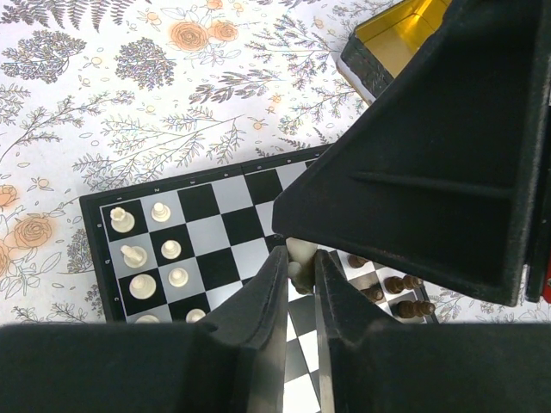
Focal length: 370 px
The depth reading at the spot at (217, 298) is 32 cm.
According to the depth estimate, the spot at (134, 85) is 38 cm from the camera.
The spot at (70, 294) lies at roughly 32 cm from the camera.
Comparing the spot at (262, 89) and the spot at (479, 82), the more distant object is the spot at (262, 89).
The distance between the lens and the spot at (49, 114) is 36 cm.
